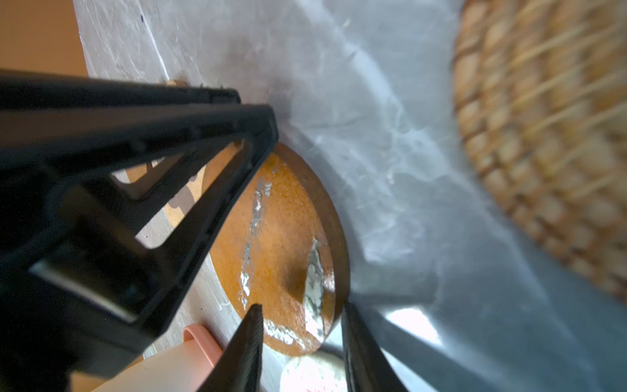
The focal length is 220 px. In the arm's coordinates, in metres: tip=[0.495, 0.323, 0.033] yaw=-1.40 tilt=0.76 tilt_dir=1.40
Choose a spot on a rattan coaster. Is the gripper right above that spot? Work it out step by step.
Rattan coaster: pixel (540, 60)
Where the gripper would land: (308, 310)
Offset right in the image ~ 0.056 m
Offset up in the image ~ 0.085 m
Image right, in the arm's axes = (cos(yaw), sin(yaw)) = (cos(-1.40), sin(-1.40)) = (0.170, -0.985)
Image up, in the arm's axes = (-sin(yaw), cos(yaw)) = (0.985, 0.170)
Move = offset right * image right + offset up * image up = 0.056 * (0.170, -0.985) + 0.085 * (0.985, 0.170) = (0.093, -0.041) m
Target = tip + move = (0.495, 0.323) + (0.093, -0.041) = (0.588, 0.282) m
Length of the move = sqrt(0.093**2 + (-0.041)**2) = 0.102 m
Lined up (within 0.02 m)? 0.102 >= 0.02, so no
